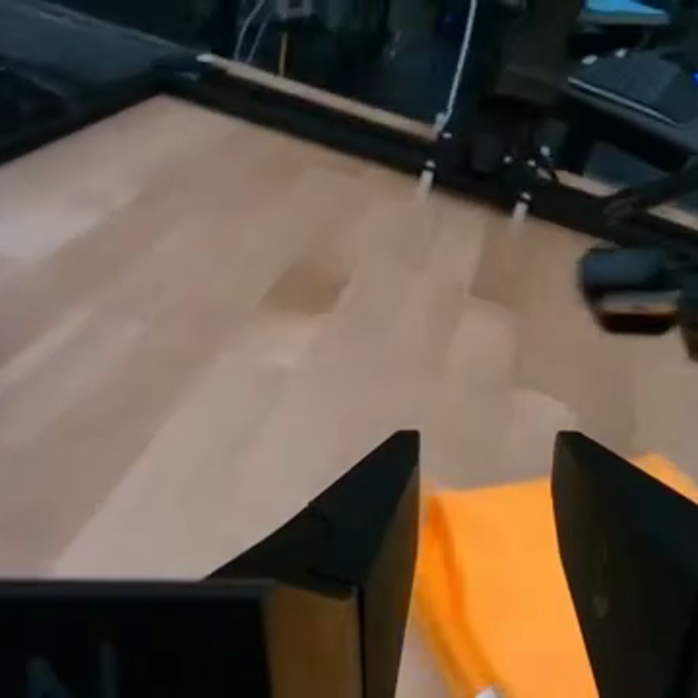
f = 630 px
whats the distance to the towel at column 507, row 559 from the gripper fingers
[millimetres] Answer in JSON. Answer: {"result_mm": 227}
